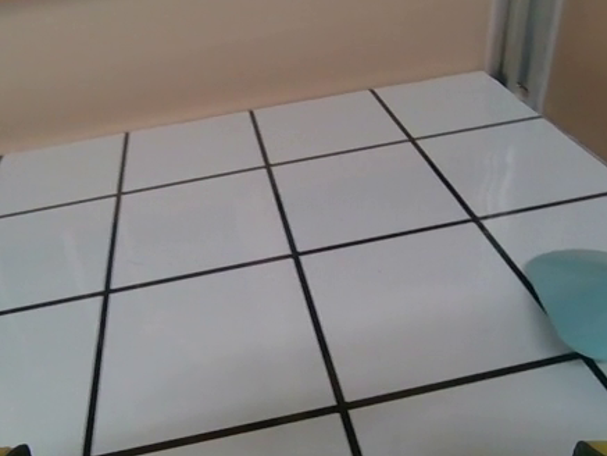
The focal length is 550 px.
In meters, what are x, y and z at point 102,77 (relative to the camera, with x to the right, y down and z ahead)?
(-0.163, -0.121, 0.448)

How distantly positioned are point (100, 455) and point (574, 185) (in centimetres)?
28.2

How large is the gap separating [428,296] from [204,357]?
0.347 feet

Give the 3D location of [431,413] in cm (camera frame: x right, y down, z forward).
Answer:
(4.8, 7.0, 20.3)

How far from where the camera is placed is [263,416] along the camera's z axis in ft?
0.68

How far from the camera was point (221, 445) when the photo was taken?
19.9 centimetres

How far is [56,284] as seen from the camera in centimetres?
28.8

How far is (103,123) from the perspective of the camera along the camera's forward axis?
46.5 centimetres

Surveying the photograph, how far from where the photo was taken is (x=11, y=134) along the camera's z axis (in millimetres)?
455

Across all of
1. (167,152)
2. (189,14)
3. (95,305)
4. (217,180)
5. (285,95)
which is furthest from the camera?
(285,95)

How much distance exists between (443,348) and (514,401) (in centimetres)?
3.5

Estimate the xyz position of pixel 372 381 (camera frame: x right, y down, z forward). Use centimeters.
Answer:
(2.8, 6.2, 21.7)

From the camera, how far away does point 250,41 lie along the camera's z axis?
1.500 feet

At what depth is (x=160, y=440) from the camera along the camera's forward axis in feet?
0.67

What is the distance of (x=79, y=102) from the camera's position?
45.4cm

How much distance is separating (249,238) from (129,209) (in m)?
0.09

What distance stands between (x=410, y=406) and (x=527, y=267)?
3.90 inches

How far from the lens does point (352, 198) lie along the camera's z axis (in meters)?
0.33

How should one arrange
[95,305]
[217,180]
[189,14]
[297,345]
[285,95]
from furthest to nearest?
[285,95], [189,14], [217,180], [95,305], [297,345]

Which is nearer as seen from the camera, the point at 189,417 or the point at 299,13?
the point at 189,417

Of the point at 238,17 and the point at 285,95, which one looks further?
the point at 285,95

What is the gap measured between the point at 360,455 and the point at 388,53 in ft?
1.24

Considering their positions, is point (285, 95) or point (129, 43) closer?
point (129, 43)
